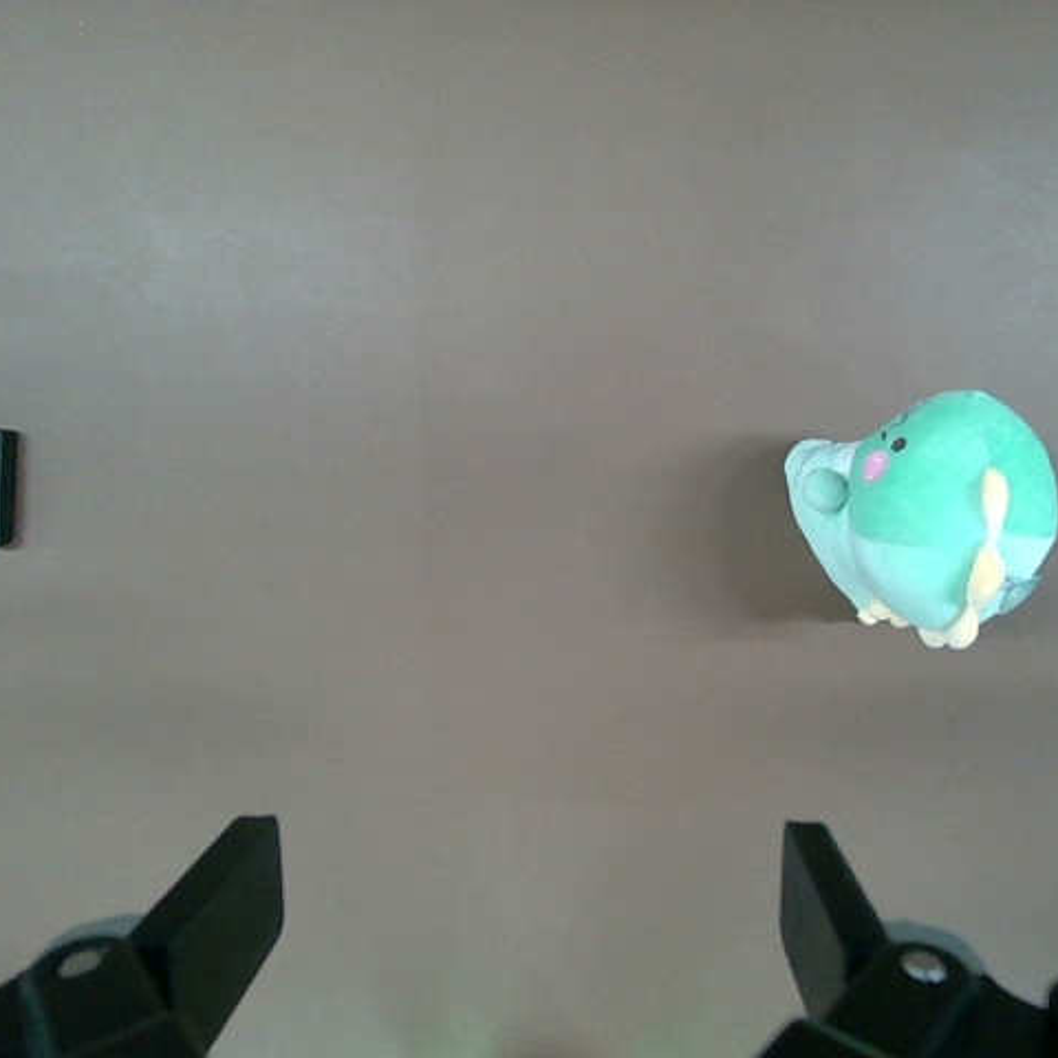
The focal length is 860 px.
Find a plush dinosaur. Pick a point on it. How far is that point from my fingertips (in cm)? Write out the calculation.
Where the fingertips would meet: at (540, 842), depth ≈ 16.4 cm
Plush dinosaur: at (931, 516), depth ≈ 42.0 cm
Ahead = object depth - fingertip depth = 42.0 - 16.4 = 25.6 cm
Right of the fingertips ≈ 17.6 cm
Down from the fingertips ≈ -6.7 cm
Total distance = √(ahead² + right² + down²) = √(25.6² + 17.6² + (-6.7)²) = 31.8 cm
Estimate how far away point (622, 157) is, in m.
0.56
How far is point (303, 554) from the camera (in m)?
0.60
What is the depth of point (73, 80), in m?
0.55
